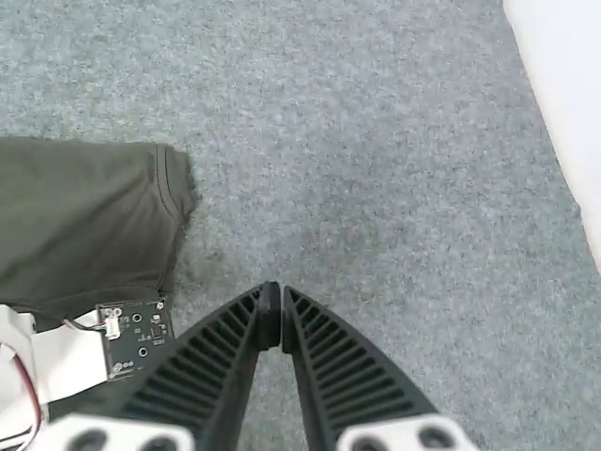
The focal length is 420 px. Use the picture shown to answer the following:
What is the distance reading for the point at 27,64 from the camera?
0.361m

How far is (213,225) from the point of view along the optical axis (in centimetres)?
35.9

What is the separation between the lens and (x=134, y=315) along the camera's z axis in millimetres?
229

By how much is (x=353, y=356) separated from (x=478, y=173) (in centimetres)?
39.6

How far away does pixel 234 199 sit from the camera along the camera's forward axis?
1.218 ft

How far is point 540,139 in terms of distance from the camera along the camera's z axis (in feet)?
1.595

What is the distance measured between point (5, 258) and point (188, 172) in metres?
0.148

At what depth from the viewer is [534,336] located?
0.409 meters

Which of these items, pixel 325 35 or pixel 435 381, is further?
pixel 325 35

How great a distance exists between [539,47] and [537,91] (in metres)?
0.051

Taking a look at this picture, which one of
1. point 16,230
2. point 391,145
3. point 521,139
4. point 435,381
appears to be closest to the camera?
point 16,230

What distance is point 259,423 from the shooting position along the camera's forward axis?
1.061ft

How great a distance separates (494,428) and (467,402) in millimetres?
33

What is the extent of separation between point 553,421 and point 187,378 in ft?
1.364

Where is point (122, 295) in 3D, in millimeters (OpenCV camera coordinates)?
(-142, 52, 320)

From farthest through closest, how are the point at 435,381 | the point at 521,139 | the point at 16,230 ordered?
1. the point at 521,139
2. the point at 435,381
3. the point at 16,230

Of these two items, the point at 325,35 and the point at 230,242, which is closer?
the point at 230,242

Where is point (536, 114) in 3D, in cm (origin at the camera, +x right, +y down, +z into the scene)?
(26.4, -13.0, 49.7)

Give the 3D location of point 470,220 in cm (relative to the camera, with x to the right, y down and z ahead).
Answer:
(16.2, -0.6, 42.9)

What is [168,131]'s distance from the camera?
37.5cm

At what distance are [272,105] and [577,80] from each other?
33.0 cm

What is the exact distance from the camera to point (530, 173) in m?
0.467
